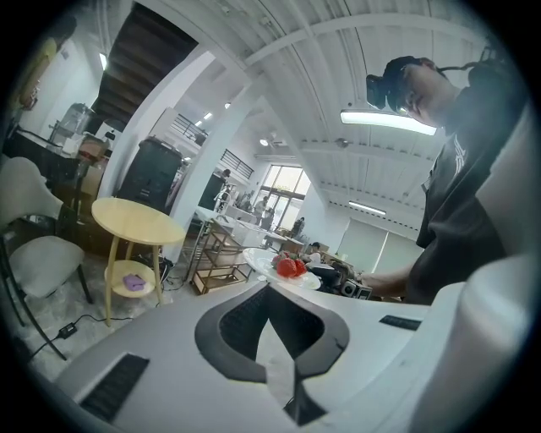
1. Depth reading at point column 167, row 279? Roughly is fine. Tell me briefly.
1.0 m or so.
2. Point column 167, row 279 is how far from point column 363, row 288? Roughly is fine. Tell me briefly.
Roughly 1.6 m.
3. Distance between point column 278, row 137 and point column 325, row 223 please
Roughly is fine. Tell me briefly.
Just about 4.3 m.
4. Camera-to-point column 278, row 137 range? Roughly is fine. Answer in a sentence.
The depth is 5.1 m.
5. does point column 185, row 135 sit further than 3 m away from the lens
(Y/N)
Y.
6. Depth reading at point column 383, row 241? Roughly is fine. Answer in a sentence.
Point column 383, row 241 sits about 4.1 m away.
